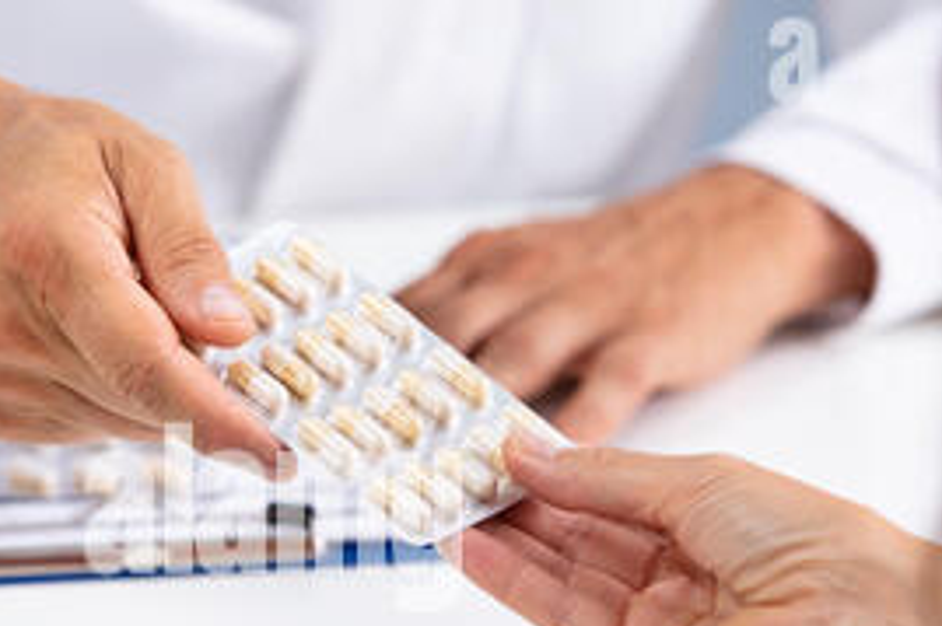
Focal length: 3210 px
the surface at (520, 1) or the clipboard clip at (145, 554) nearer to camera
the clipboard clip at (145, 554)
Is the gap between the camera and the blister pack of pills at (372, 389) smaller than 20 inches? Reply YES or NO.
NO
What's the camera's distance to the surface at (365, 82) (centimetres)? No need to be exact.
139 centimetres
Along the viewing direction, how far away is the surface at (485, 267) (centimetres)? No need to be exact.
121 centimetres
